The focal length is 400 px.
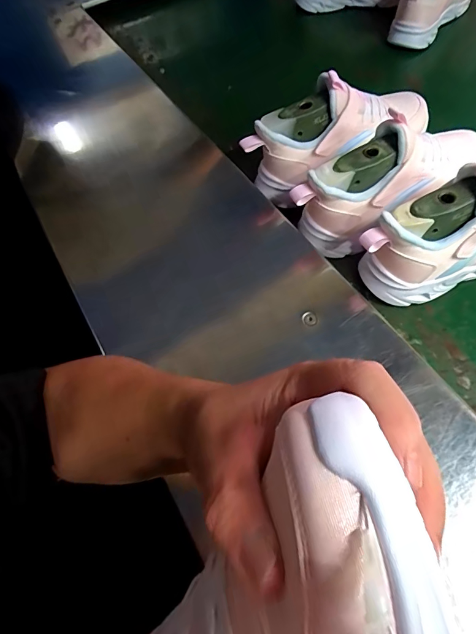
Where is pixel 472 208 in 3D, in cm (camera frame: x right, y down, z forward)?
(21.5, -10.0, 33.0)

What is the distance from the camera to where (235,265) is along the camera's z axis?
1146 millimetres

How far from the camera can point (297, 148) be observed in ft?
1.376

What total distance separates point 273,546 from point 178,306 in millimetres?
1098

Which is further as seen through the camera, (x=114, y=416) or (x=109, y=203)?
(x=109, y=203)

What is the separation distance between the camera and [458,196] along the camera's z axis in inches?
12.80

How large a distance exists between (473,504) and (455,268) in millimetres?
199

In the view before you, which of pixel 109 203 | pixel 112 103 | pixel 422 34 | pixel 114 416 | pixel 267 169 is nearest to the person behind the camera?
pixel 114 416

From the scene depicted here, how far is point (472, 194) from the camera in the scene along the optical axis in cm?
32.6

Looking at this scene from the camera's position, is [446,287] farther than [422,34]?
No

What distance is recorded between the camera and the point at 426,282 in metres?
0.379

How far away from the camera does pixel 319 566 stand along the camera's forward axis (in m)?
0.119

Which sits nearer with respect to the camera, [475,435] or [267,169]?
[475,435]

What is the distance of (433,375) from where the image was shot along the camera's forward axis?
35.0 cm

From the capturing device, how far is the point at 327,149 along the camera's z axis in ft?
1.388

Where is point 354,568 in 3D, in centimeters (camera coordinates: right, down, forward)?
(3.1, 6.3, 11.5)

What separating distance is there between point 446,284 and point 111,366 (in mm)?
325

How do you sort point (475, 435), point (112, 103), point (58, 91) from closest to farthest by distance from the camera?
point (475, 435) → point (58, 91) → point (112, 103)

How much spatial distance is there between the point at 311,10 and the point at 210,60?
414 millimetres

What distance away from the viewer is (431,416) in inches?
13.34

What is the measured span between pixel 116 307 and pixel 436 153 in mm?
1000

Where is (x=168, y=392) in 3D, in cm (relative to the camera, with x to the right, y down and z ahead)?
(-3.9, 4.1, 25.6)

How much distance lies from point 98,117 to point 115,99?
16.7 cm
